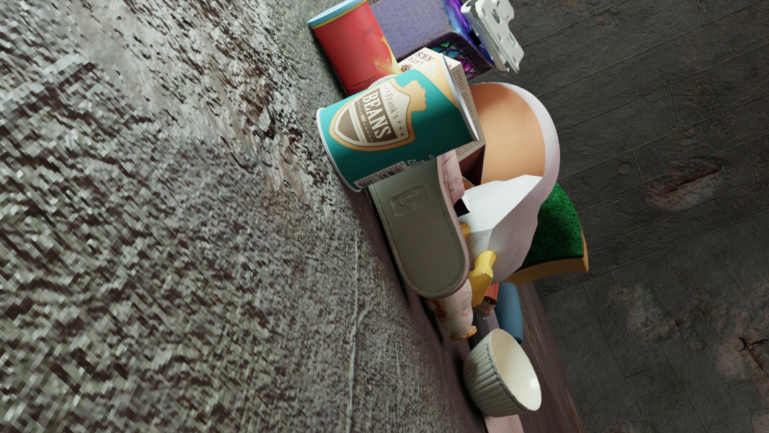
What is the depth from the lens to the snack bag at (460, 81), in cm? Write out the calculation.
Opposite edges: (420, 49), (482, 147)
Real span across the view ≈ 17.3 cm
Span in pixels = √((482 - 420)² + (147 - 49)²) = 116 px
Focal length ≈ 610 px
Distance from the camera = focal length × real span / span in pixels = 610 × 17.3 / 116 = 91.0 cm
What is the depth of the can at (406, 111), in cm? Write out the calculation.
Opposite edges: (331, 161), (460, 87)
Real span across the view ≈ 15.9 cm
Span in pixels = √((460 - 331)² + (161 - 87)²) = 149 px
Distance from the camera = focal length × real span / span in pixels = 610 × 15.9 / 149 = 65.1 cm
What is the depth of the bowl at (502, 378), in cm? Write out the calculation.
Opposite edges: (499, 328), (499, 417)
Real span across the view ≈ 11.9 cm
Span in pixels = 417 - 328 = 89 px
Distance from the camera = focal length × real span / span in pixels = 610 × 11.9 / 89 = 81.6 cm
